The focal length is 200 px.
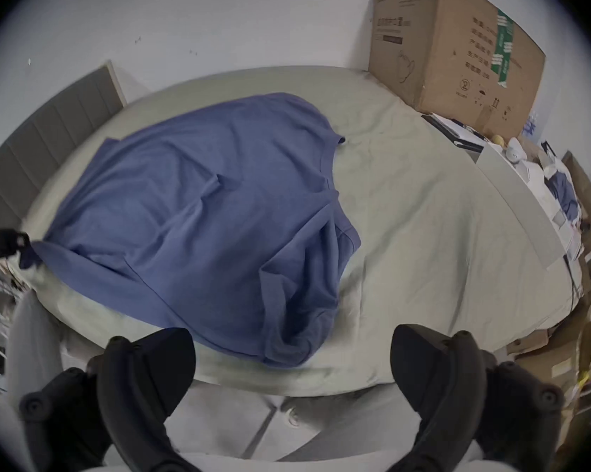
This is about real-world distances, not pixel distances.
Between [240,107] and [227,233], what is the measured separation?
1.027ft

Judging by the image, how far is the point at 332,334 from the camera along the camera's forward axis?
15.4 centimetres

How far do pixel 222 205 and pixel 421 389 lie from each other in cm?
24.3

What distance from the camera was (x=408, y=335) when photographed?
0.253ft

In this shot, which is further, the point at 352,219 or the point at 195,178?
the point at 195,178

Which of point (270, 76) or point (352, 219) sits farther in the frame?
point (270, 76)

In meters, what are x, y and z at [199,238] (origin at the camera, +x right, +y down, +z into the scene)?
(-0.104, 0.003, 0.202)

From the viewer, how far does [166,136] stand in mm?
335

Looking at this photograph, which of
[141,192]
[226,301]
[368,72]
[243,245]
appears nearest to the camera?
[226,301]

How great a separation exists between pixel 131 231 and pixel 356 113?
1.570 ft

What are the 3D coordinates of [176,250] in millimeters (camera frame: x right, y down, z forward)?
(-128, 16, 190)

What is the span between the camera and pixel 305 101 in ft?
1.174

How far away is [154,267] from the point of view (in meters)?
0.180

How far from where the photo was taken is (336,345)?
14.9 cm

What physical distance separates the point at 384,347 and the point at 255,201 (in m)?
0.203

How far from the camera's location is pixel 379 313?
161 mm

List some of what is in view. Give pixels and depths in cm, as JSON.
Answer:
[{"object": "shirt", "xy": [207, 205], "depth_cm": 22.8}]

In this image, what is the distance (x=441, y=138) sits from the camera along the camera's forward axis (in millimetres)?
354
